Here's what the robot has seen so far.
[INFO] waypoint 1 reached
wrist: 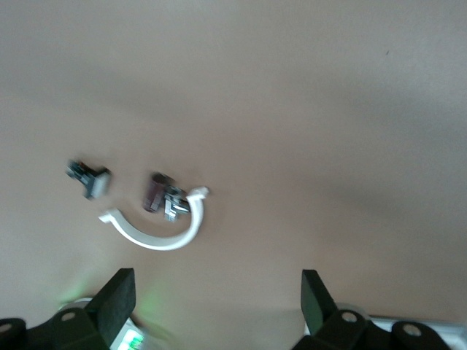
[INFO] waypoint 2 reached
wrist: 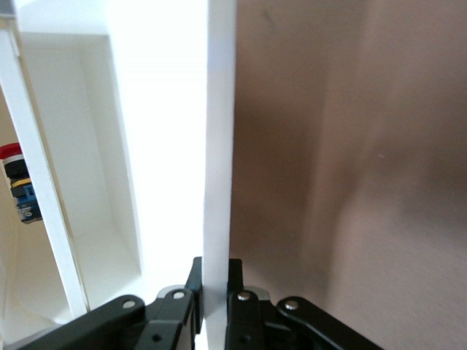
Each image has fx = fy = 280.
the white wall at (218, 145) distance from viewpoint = 0.10 m.
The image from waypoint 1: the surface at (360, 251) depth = 0.47 m.
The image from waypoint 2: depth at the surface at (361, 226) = 0.16 m.
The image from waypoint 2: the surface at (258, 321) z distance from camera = 0.10 m.
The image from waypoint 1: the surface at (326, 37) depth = 0.33 m.
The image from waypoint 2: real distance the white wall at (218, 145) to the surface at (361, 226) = 0.10 m.
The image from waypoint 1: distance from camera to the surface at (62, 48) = 0.38 m.
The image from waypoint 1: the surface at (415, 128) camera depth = 0.36 m.
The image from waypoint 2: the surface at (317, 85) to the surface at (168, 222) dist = 0.16 m.
